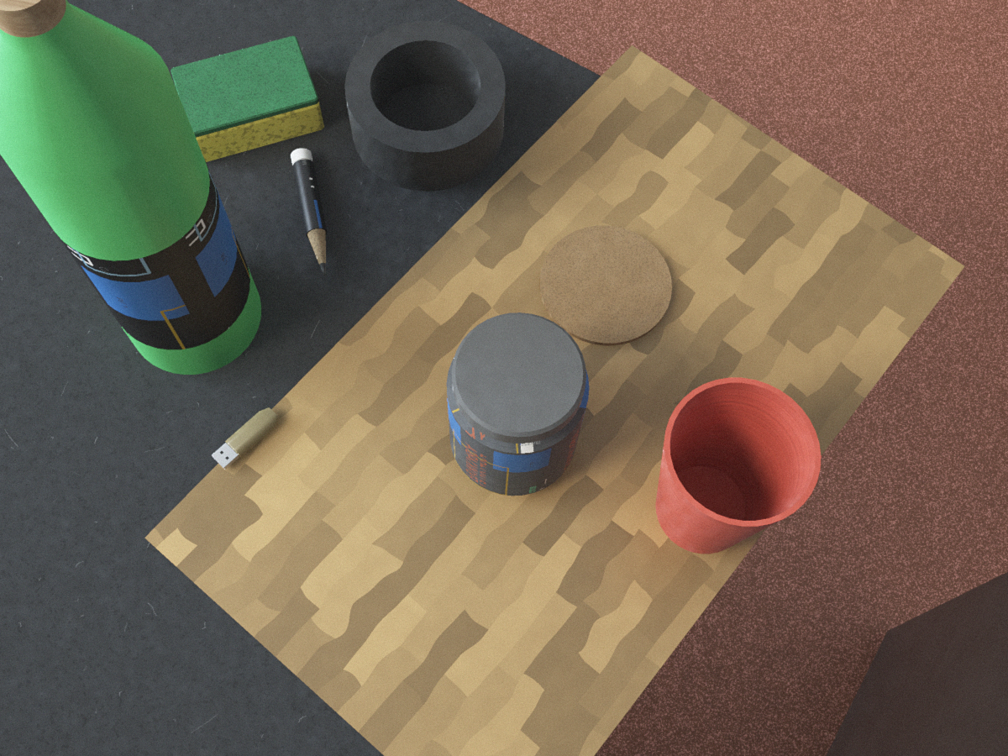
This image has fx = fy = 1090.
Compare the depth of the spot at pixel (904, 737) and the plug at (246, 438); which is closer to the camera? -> plug at (246, 438)
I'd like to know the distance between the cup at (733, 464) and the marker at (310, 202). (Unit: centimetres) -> 33.4
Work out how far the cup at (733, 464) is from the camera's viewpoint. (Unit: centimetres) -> 68.0
